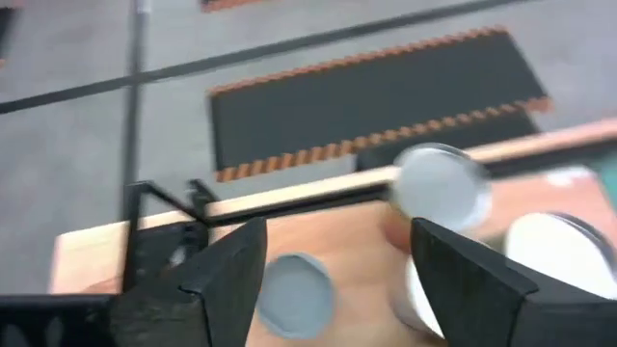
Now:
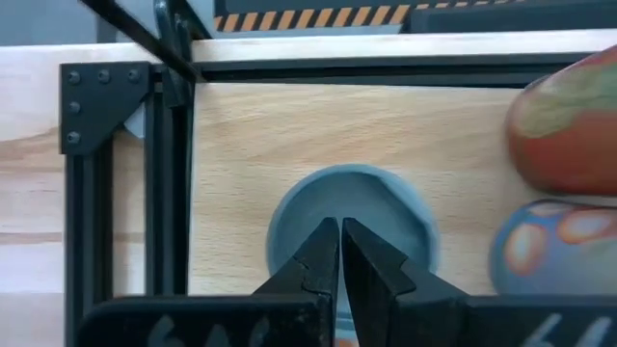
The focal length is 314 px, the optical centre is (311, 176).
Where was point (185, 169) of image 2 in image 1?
hidden
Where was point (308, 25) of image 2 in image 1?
[289, 165]
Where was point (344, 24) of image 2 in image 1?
[318, 159]
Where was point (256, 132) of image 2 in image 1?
hidden
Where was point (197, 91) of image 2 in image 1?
[209, 232]
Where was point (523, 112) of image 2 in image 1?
[379, 213]
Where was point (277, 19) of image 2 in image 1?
[264, 165]
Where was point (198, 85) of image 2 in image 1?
[212, 229]
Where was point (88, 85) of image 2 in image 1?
[149, 240]
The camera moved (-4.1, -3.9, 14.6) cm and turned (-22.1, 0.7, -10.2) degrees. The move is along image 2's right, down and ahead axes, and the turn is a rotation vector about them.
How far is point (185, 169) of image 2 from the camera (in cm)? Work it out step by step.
In image 1: hidden, so can't triangulate
Depth: about 20.8 cm
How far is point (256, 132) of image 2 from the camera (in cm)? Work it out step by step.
In image 1: hidden, so can't triangulate
Depth: about 17.8 cm
